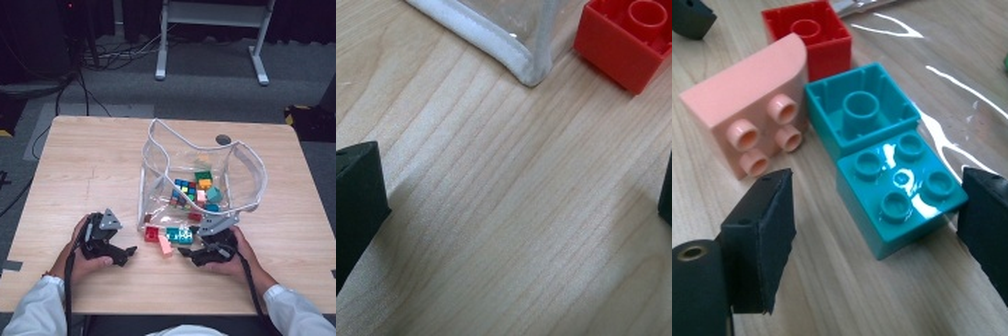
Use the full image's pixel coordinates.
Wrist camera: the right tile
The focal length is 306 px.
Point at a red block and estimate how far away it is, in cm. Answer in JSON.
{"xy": [808, 32], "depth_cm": 13.6}
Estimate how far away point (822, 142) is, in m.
0.119
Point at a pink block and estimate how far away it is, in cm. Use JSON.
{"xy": [749, 111], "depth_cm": 9.5}
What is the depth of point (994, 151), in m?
0.127
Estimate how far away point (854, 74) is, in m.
0.116
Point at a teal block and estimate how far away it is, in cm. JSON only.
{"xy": [898, 192], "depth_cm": 9.0}
